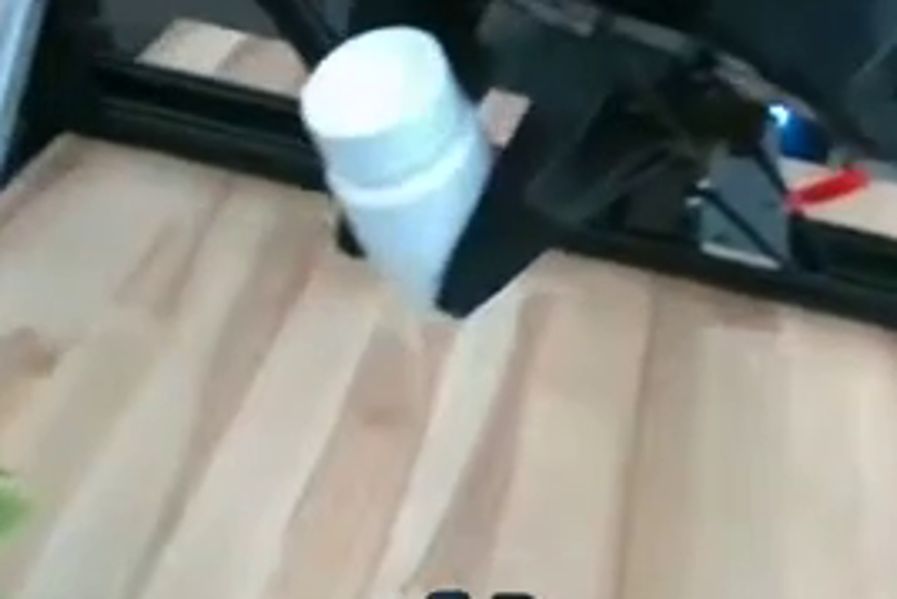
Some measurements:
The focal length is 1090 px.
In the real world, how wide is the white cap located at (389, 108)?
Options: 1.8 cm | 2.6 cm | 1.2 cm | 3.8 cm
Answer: 3.8 cm
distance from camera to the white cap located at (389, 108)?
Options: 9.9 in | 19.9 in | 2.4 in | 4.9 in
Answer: 9.9 in
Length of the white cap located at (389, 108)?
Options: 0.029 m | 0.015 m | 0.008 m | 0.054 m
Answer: 0.054 m
